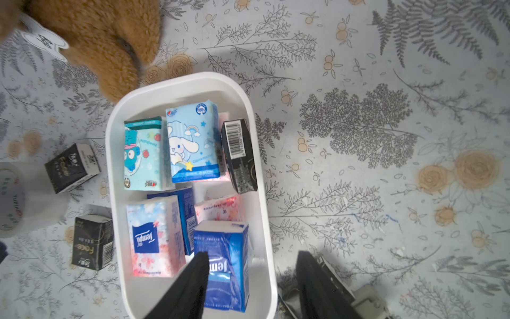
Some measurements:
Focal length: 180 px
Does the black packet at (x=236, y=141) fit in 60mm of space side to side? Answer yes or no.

Yes.

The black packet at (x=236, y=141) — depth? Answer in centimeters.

Roughly 16cm.

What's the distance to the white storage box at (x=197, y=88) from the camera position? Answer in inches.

Roughly 7in.

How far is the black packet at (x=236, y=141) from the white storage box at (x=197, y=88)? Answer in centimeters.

Roughly 7cm.

